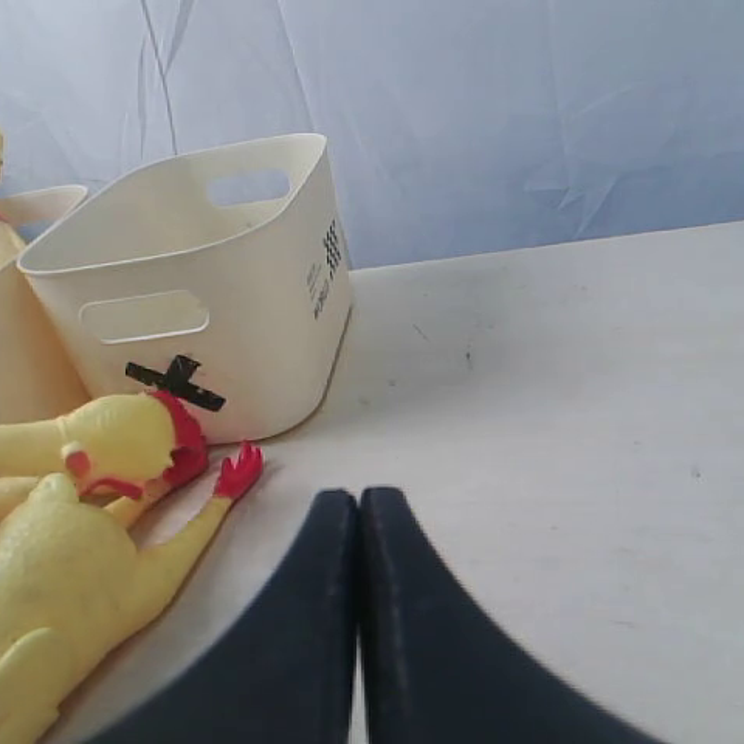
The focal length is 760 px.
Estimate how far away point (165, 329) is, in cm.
48.2
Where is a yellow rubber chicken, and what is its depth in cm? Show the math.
Location: (67, 588)
Edges: (0, 525), (121, 641)
Size in the image = √((121 - 0)² + (641 - 525)²) = 168 px
Actual size ≈ 7.8 cm
Depth = focal length · actual size / size in the image = 760 · 7.8 / 168 = 35.3 cm
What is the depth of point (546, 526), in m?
0.382
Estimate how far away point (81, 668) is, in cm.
33.8
